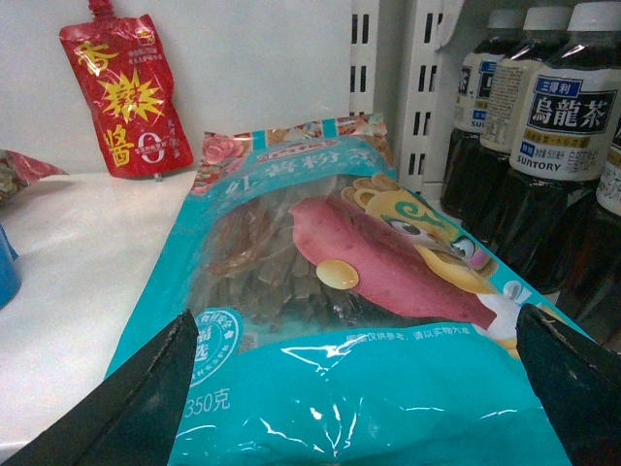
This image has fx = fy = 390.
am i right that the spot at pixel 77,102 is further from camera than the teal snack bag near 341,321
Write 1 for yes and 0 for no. 1
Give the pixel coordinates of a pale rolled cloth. There isn't a pale rolled cloth in this view.
